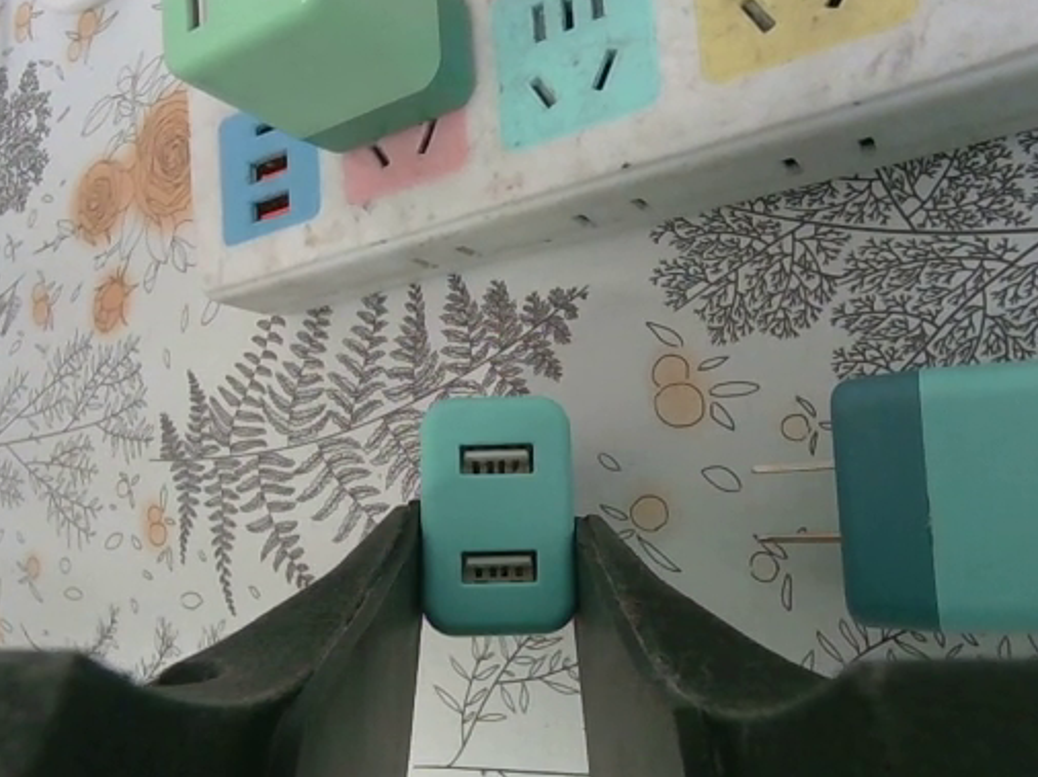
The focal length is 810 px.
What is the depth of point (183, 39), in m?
0.143
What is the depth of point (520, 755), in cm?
19.1
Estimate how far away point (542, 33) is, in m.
0.157
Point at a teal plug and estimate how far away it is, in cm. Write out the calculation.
Position in the image: (497, 484)
Endpoints: (498, 396), (498, 634)
Apparent size = 634 - 396 = 238 px
Physical size: about 4.0 cm
Depth = focal length * physical size / apparent size = 810 * 4.0 / 238 = 13.6 cm
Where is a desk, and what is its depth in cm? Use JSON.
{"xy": [95, 413], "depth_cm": 28.6}
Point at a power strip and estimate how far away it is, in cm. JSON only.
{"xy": [772, 105], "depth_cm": 13.4}
